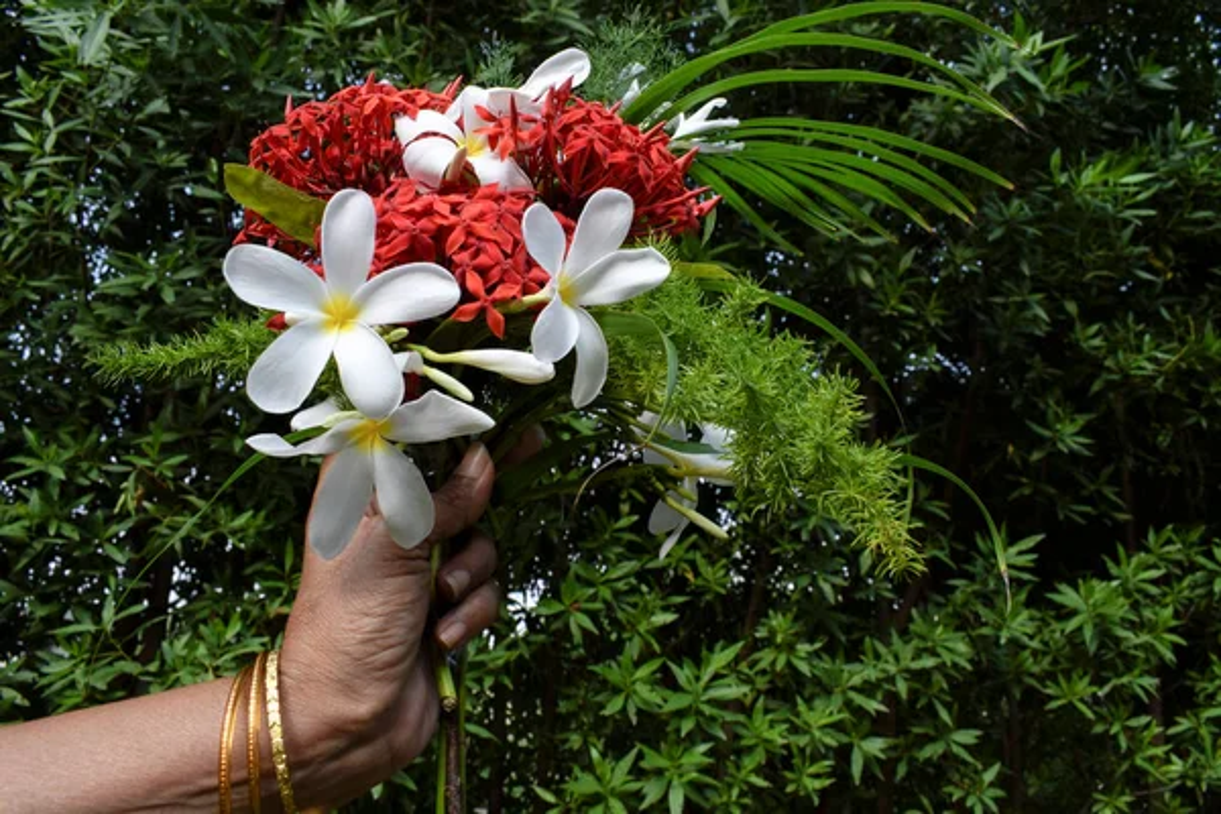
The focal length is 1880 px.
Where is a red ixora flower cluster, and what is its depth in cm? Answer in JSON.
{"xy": [460, 204], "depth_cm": 71.3}
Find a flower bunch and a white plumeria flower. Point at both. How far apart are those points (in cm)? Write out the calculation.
Flower bunch: at (444, 265), depth ≈ 70.7 cm
White plumeria flower: at (375, 467), depth ≈ 69.1 cm
Offset in the image plane ≈ 7.9 cm
Depth offset = 70.7 − 69.1 = 1.6 cm
Distance = √(offset in the image plane² + depth offset²) = √(7.9² + 1.6²) = 8.1 cm
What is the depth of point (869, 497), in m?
0.716
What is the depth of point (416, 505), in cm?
69.7
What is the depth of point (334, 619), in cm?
77.2
